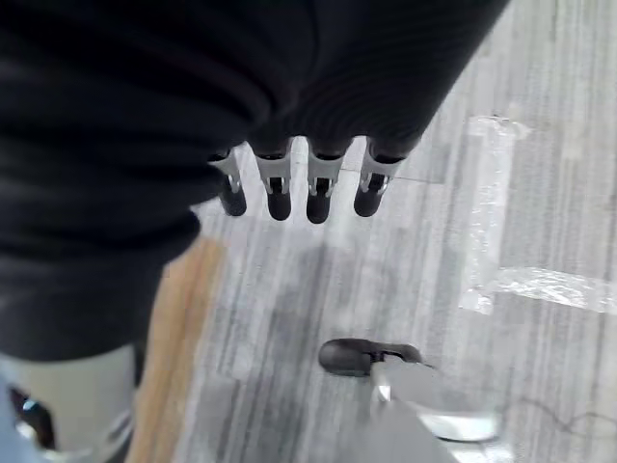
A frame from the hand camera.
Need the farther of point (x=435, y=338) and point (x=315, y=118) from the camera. point (x=435, y=338)
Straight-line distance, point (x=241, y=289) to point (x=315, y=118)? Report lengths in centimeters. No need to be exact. 53
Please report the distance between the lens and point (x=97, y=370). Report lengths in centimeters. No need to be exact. 8
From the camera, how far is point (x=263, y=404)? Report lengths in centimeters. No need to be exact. 57
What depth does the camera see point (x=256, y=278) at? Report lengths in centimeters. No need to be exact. 59
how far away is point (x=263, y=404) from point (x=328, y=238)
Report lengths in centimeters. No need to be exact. 33
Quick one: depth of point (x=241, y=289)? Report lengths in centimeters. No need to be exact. 60
